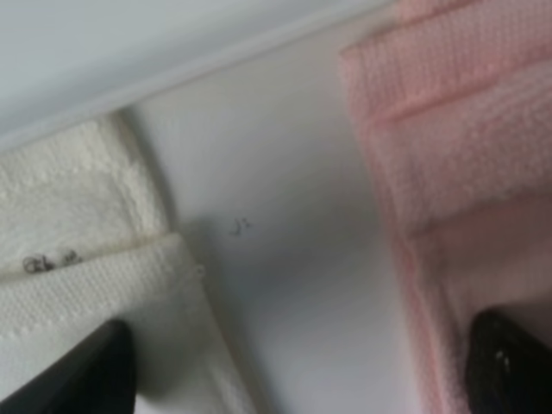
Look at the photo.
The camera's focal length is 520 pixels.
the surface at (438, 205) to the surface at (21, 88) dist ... 8.2 cm
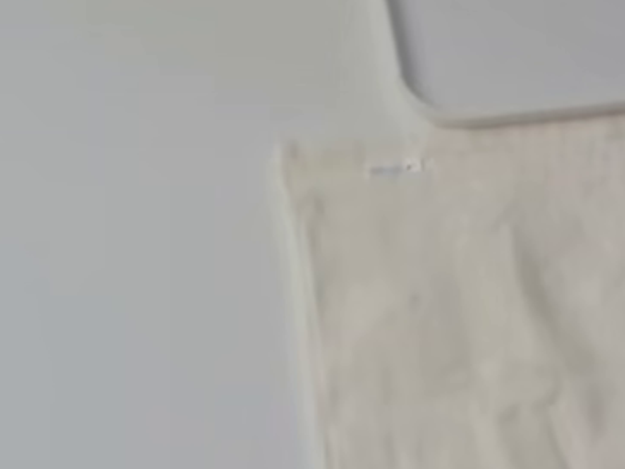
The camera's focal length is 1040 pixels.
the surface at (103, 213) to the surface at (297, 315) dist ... 10.3 cm
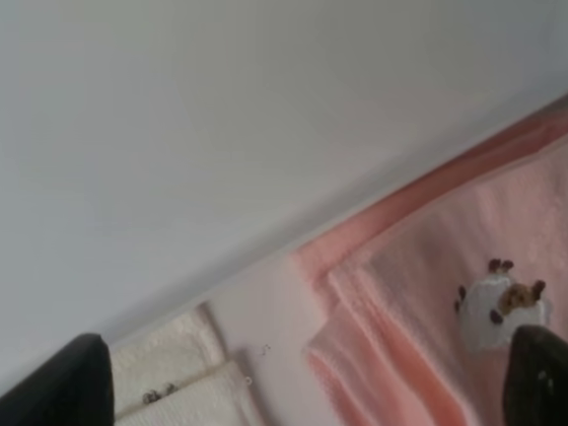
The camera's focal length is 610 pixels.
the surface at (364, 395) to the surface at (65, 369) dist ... 15.3 cm
